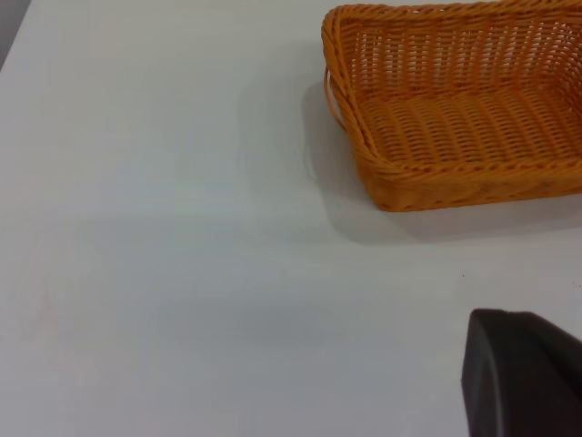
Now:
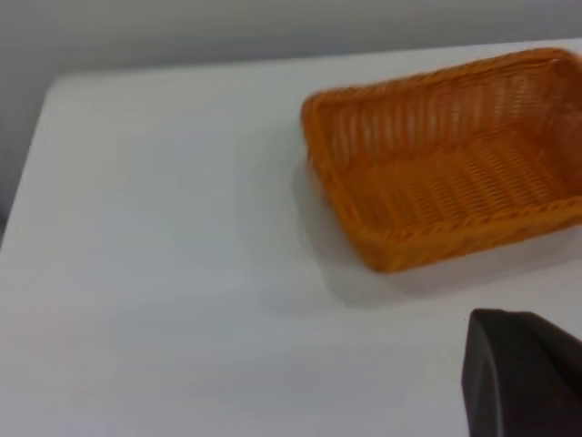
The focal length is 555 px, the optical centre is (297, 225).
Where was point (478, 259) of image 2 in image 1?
[492, 210]
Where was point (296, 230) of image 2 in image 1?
[301, 154]
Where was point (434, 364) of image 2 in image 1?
[432, 311]
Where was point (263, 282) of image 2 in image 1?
[260, 204]
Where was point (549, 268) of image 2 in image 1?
[566, 228]
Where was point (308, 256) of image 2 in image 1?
[312, 183]
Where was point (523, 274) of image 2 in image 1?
[537, 231]
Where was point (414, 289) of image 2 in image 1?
[420, 231]
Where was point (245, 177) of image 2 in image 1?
[251, 91]
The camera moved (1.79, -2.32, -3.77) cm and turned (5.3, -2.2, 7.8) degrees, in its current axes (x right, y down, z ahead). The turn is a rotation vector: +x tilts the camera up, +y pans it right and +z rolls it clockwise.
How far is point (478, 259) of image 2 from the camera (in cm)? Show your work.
Same point in image 1: (492, 210)
Lens distortion: small
Without the rotation = (492, 210) rotated by (-5.3, 2.2, -7.8) degrees = (516, 233)
Disparity in x = 516 - 478 = 38 px
Pixels from centre = 516 - 297 = 219 px
Depth = (focal length * move right - pixels from centre * move ahead) / disparity = (555 * 1.79 - 219 * (-3.77)) / 38 = (993.45 - (-825.63)) / 38 = 1819.08 / 38 = 47.9 cm
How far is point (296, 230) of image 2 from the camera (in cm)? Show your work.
Same point in image 1: (301, 154)
Lens distortion: small
Without the rotation = (301, 154) rotated by (-5.3, 2.2, -7.8) degrees = (316, 204)
Disparity in y = 204 - 230 = -26 px
Pixels from centre = 204 - 225 = -21 px
Depth = (focal length * move down - pixels from centre * move ahead) / disparity = (555 * (-2.32) - (-21) * (-3.77)) / (-26) = (-1287.6 - 79.17) / (-26) = -1366.77 / (-26) = 52.6 cm
